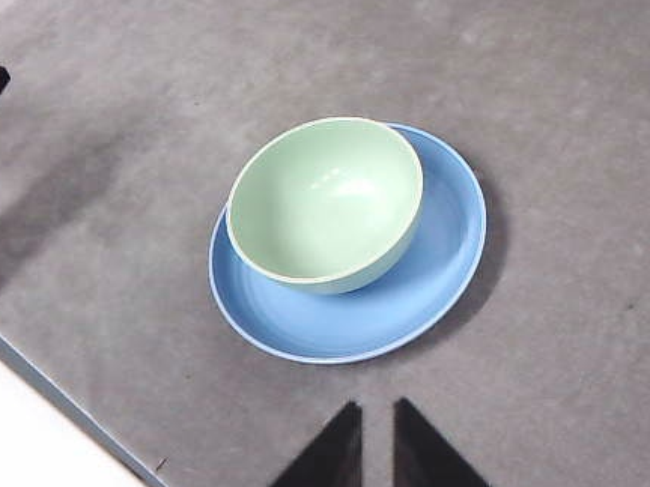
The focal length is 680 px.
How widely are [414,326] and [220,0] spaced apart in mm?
422

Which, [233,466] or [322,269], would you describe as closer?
[233,466]

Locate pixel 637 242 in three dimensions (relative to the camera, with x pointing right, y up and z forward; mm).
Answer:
(201, 1, 425)

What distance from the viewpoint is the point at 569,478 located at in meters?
0.365

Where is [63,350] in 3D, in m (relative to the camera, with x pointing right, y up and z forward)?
(-0.191, -0.079, 0.513)

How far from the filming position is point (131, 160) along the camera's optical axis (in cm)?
60.2

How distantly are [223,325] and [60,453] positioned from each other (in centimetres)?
13.4

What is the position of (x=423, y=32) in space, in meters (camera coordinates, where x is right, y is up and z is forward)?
(0.085, 0.181, 0.582)

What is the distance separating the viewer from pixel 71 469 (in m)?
0.458

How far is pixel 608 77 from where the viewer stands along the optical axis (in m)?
0.501

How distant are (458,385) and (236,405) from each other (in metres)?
0.146

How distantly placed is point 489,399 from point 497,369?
0.065 ft

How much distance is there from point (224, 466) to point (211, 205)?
212mm

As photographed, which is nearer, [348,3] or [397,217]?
[397,217]

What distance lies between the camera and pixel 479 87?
531 millimetres

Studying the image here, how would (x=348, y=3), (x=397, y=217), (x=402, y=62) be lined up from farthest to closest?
(x=348, y=3) > (x=402, y=62) > (x=397, y=217)

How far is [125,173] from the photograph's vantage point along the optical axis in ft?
1.950

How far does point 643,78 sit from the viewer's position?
491mm

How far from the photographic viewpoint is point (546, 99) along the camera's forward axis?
506 mm

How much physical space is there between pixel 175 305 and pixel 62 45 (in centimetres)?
36.0

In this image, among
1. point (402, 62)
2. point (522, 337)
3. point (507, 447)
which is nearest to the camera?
point (507, 447)

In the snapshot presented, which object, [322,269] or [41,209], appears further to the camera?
[41,209]

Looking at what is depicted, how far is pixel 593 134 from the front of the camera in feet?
1.567
